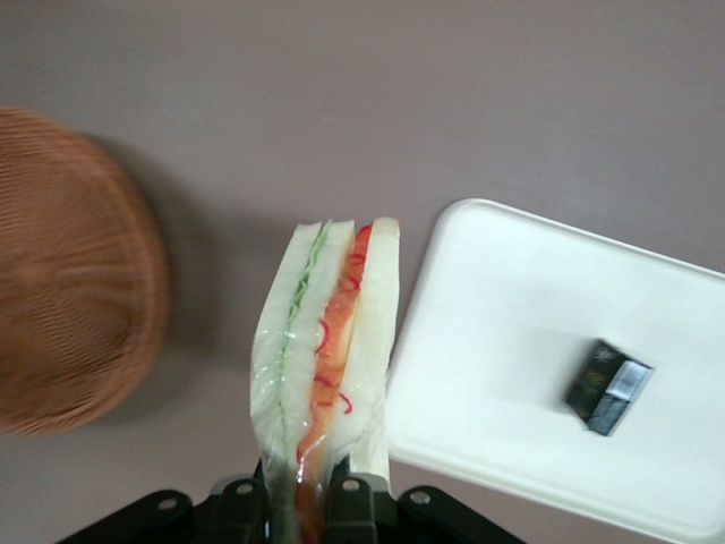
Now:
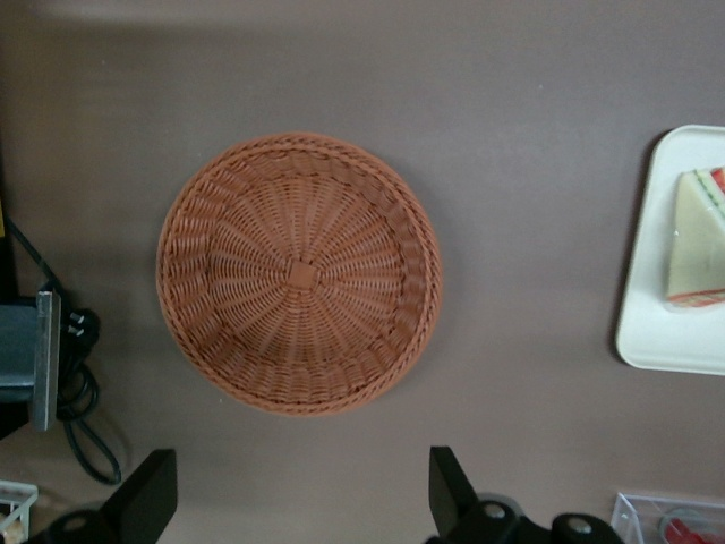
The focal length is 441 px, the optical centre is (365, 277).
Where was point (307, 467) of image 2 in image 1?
[18, 492]
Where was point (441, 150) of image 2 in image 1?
[204, 169]
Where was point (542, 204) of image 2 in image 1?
hidden
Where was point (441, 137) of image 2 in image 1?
[205, 155]
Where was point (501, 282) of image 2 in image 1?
[254, 332]
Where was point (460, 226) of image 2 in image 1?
[215, 259]
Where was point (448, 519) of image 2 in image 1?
on the gripper
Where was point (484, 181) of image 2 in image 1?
[247, 215]
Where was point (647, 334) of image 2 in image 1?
[408, 425]
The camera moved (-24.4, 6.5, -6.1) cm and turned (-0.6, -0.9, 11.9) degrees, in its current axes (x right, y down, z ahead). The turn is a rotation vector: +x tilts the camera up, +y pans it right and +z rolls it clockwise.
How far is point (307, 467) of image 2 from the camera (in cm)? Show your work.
Match in image 1: (18, 492)
Lens distortion: small
With the camera's turn undone = (18, 492) rotated by (0.6, 0.9, -11.9) degrees = (81, 549)
Parallax in x = 81 - 307 = -226 px
Pixels from centre = 81 - 365 = -284 px
Depth = (focal length * move right - pixels from centre * move ahead) / parallax = (441 * (-24.4) - (-284) * (-6.1)) / (-226) = (-10760.4 - 1732.4) / (-226) = -12492.8 / (-226) = 55.3 cm
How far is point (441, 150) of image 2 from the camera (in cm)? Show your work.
Match in image 1: (204, 169)
Lens distortion: small
With the camera's turn undone = (204, 169) rotated by (0.6, 0.9, -11.9) degrees = (192, 200)
Parallax in x = 192 - 441 = -249 px
Pixels from centre = 192 - 365 = -173 px
Depth = (focal length * move right - pixels from centre * move ahead) / parallax = (441 * (-24.4) - (-173) * (-6.1)) / (-249) = (-10760.4 - 1055.3) / (-249) = -11815.7 / (-249) = 47.5 cm
